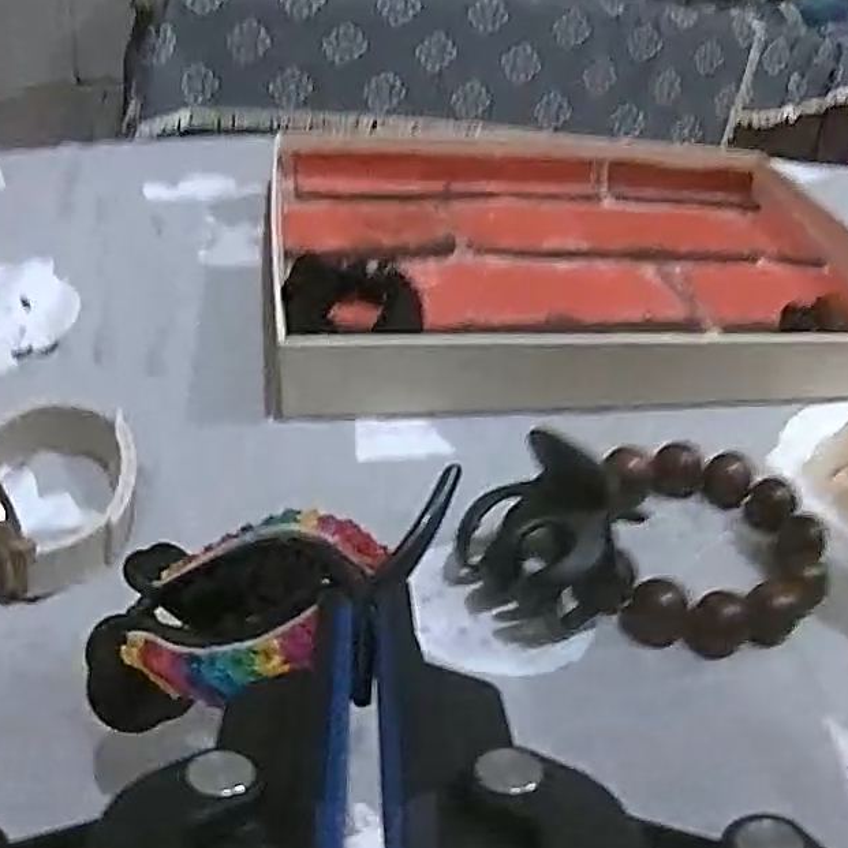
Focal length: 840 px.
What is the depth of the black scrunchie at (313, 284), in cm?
37.7
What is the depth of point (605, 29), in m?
1.55
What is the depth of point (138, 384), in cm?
33.5
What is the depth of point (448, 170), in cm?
51.3
